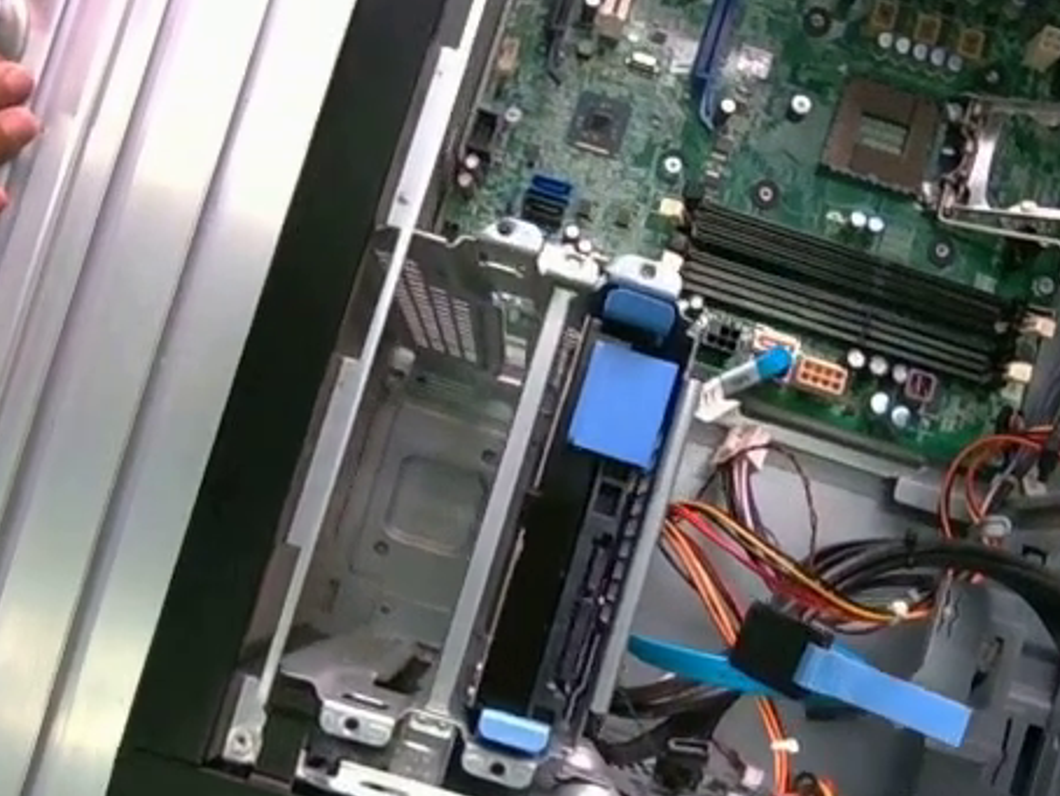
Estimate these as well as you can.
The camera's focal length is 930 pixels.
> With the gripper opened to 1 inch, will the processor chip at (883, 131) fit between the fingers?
no
